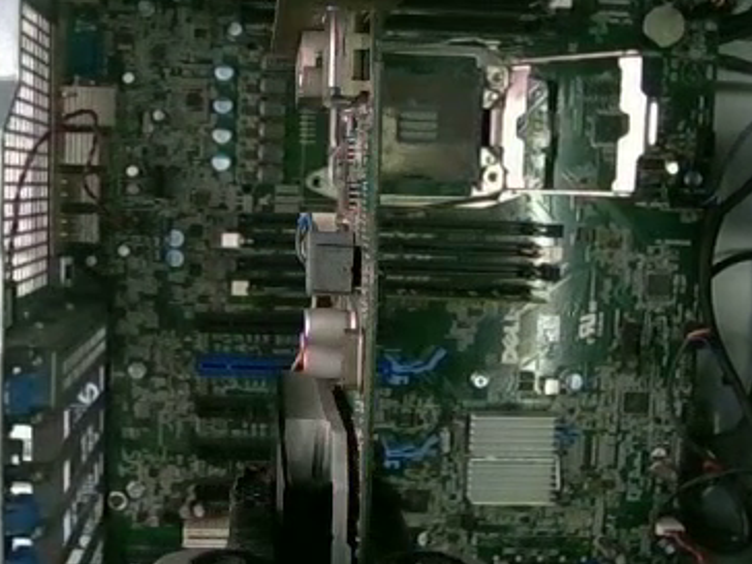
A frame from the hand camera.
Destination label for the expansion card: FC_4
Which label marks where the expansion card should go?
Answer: The expansion card should go to FC_4.
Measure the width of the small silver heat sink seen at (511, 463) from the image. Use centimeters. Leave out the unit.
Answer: 4.3
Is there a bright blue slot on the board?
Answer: Yes, there is a bright blue slot on the board.
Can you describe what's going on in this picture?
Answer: The camera is looking down at a large green circuit board inside a computer case. A processor socket with a metal frame, long dark slots and a ridged silver block are spread across it. Another board seen edge-on runs down the middle of the view, and black cables run along the right side.
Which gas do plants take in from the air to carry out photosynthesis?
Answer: Plants take in carbon dioxide for photosynthesis.
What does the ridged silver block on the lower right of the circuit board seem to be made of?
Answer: Metal, probably aluminium
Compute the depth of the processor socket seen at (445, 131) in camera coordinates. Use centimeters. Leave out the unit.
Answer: 38.1
